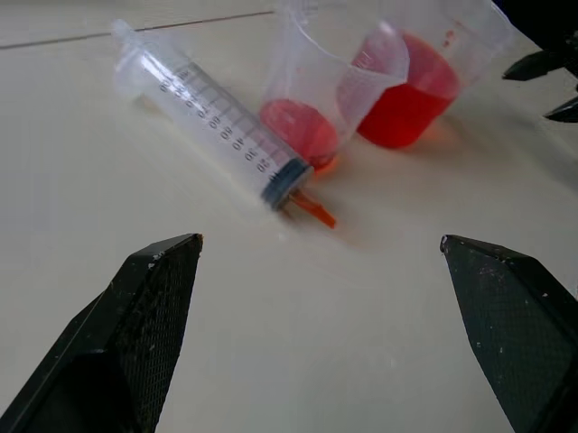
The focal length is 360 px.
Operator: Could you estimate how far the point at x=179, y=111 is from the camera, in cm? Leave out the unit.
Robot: 22.2
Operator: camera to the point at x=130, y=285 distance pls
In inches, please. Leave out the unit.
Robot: 2.6
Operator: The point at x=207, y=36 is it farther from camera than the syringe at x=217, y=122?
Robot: yes
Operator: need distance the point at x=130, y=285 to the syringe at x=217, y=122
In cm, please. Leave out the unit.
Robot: 16.6
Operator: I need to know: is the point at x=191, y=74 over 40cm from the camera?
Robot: no
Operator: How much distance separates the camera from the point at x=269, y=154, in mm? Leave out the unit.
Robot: 213
